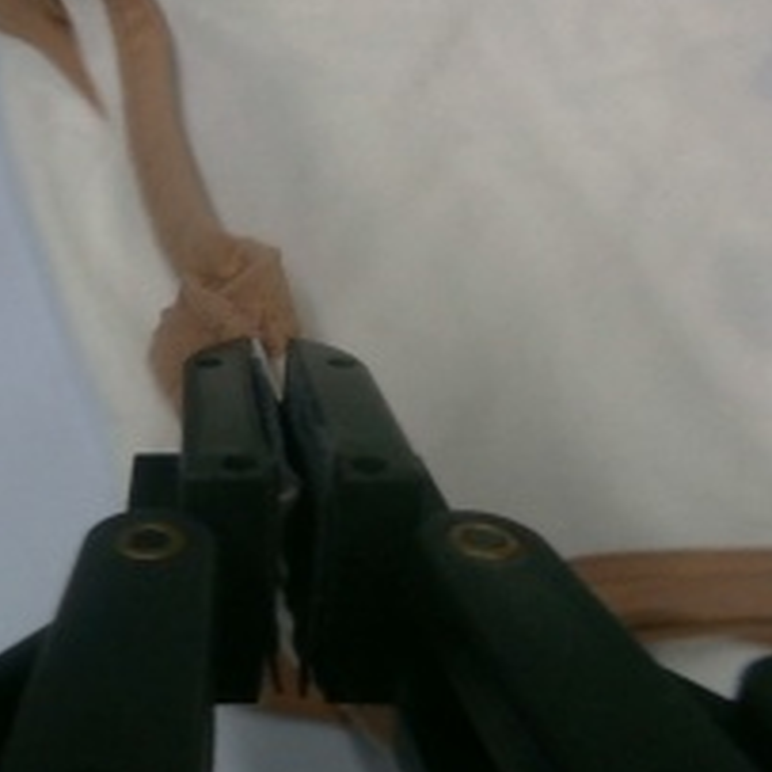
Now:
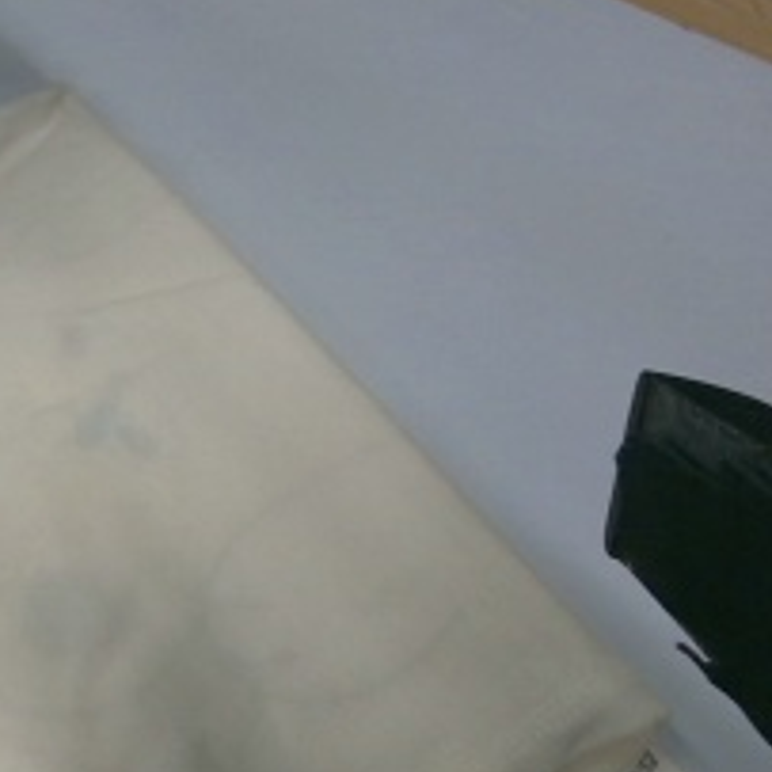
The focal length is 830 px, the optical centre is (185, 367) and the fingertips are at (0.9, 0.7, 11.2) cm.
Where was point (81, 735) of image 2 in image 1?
out of view
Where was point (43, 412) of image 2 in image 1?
[703, 47]
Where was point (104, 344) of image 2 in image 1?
out of view
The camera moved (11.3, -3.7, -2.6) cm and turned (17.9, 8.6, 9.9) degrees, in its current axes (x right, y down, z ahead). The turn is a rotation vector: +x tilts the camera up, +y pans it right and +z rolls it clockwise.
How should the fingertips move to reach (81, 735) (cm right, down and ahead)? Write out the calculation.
Match in image 1: out of view, so can't triangulate
Depth: about 17.5 cm
Right of the camera = (x - centre x) * depth / focal length = (81 - 185) * 17.5 / 830 = -2.2 cm
Down from the camera = (y - centre y) * depth / focal length = (735 - 367) * 17.5 / 830 = 7.8 cm
Offset = (right, down, depth) - fingertips = (-2.2, 7.8, 17.5) - (0.9, 0.7, 11.2) = (-3.1, 7.1, 6.3) cm
Would closing now pinch that exact spot? no
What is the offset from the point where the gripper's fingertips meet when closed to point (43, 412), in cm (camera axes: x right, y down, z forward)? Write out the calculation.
Match in image 1: (703, 47)
Lens distortion: small
Corrected for the turn = (703, 47) rotated by (-17.9, -8.6, -9.9) degrees = (481, 271)
Parallax in x = 481 - 43 = 438 px
Pixels from centre = 481 - 185 = 296 px
Depth = (focal length * move right - pixels from centre * move ahead) / parallax = (830 * 11.3 - 296 * (-2.6)) / 438 = (9379 - (-769.6)) / 438 = 10148.6 / 438 = 23.2 cm
Right of the camera = (x - centre x) * depth / focal length = (43 - 185) * 23.2 / 830 = -4.0 cm
Down from the camera = (y - centre y) * depth / focal length = (412 - 367) * 23.2 / 830 = 1.3 cm
Offset = (right, down, depth) - fingertips = (-4.0, 1.3, 23.2) - (0.9, 0.7, 11.2) = (-4.9, 0.6, 12.0) cm
Would closing now pinch that exact spot? no
